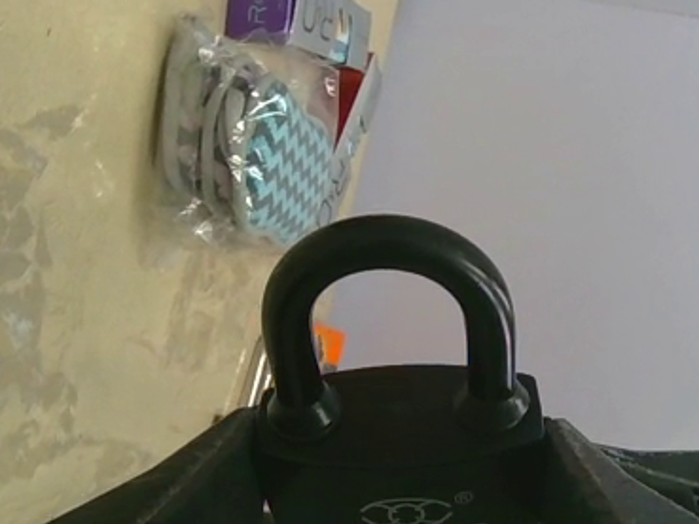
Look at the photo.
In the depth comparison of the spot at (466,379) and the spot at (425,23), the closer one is the spot at (466,379).
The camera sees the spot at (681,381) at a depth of 80.9 centimetres.
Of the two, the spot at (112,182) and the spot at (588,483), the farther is the spot at (112,182).
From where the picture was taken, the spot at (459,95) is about 90.2 centimetres away.
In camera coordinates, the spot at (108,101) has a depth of 36.0 centimetres.
